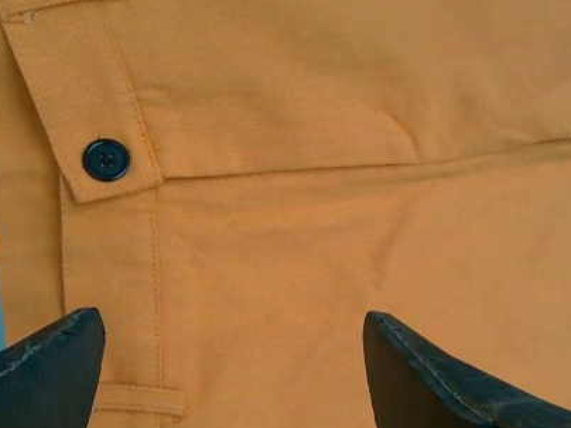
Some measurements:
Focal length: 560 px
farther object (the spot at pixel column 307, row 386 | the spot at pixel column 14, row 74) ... The spot at pixel column 307, row 386
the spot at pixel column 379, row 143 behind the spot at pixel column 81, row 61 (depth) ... 2.0 inches
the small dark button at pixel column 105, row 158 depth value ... 9.5 inches
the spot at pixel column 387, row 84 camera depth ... 11.6 inches
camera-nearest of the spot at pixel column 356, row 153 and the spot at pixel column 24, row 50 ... The spot at pixel column 24, row 50
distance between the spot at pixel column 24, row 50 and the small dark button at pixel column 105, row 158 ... 2.2 inches
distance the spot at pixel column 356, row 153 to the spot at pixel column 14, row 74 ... 6.4 inches
